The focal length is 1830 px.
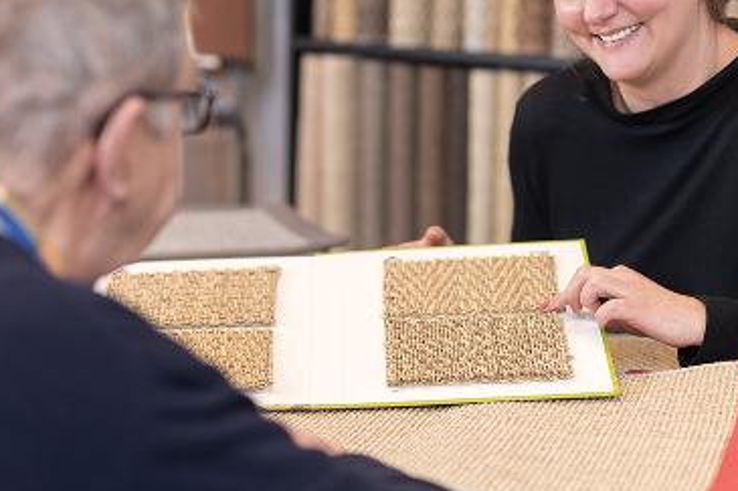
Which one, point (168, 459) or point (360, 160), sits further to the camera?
point (360, 160)

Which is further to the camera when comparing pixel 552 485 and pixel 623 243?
pixel 623 243

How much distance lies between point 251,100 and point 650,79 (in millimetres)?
2492

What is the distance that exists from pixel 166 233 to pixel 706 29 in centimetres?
141

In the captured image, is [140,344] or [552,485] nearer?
[140,344]

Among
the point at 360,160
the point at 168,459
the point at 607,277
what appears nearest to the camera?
the point at 168,459

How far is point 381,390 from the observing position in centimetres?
183

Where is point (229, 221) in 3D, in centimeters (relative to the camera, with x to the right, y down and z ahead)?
(-28, -5, 365)

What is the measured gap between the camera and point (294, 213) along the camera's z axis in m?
3.76

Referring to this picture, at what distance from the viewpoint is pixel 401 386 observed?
183cm

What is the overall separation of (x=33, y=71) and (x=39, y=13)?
38 millimetres

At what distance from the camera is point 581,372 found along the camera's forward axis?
1.82 m

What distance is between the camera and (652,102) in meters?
2.47

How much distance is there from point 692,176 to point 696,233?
0.25 feet

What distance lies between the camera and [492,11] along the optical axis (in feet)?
13.1

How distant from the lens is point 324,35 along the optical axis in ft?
14.5

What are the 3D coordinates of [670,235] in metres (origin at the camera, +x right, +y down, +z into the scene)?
(0.40, -0.01, 2.46)

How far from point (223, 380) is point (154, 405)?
0.26ft

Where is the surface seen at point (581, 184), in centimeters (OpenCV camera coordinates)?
(30, -8, 256)

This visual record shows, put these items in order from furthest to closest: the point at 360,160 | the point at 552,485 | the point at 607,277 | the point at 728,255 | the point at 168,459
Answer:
the point at 360,160 → the point at 728,255 → the point at 607,277 → the point at 552,485 → the point at 168,459

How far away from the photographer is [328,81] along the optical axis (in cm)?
433

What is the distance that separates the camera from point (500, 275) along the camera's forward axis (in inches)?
78.4

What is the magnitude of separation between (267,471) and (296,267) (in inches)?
37.9
